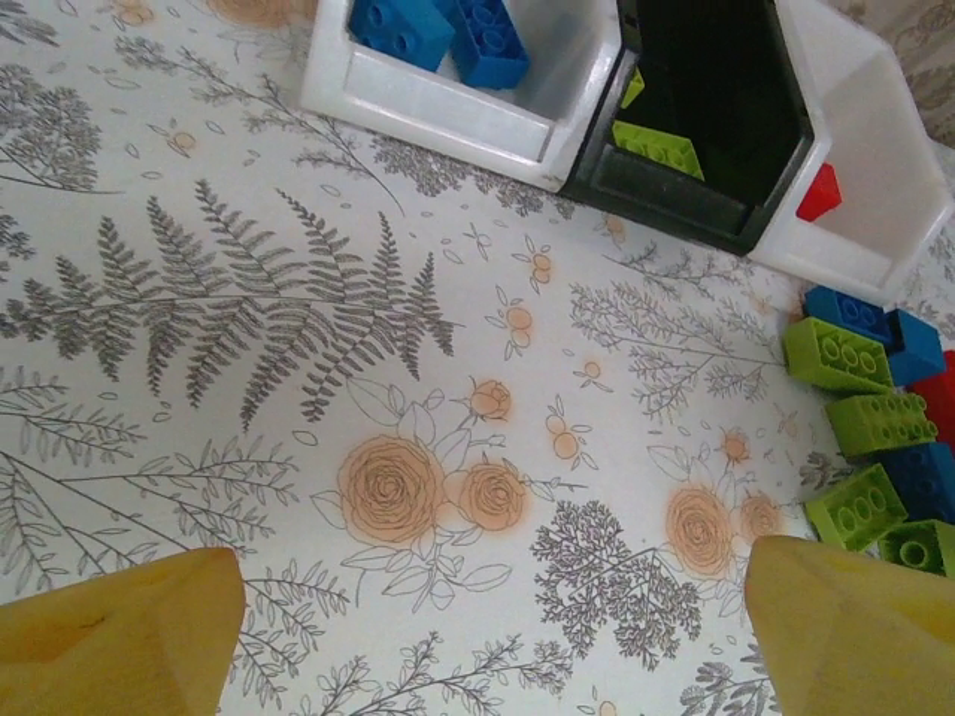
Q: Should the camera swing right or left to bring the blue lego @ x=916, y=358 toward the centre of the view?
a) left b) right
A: b
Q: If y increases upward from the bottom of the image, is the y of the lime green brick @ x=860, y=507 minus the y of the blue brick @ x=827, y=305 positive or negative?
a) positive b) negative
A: b
